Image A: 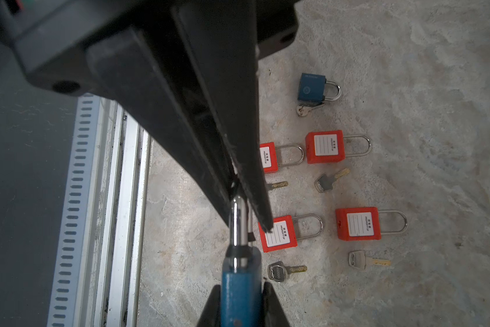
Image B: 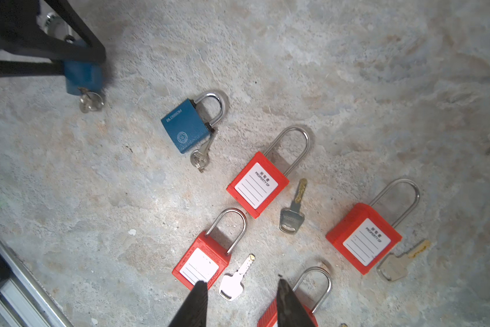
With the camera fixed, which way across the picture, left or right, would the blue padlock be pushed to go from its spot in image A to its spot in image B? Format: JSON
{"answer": "left"}

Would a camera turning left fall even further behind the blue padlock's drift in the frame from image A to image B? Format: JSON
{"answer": "no"}

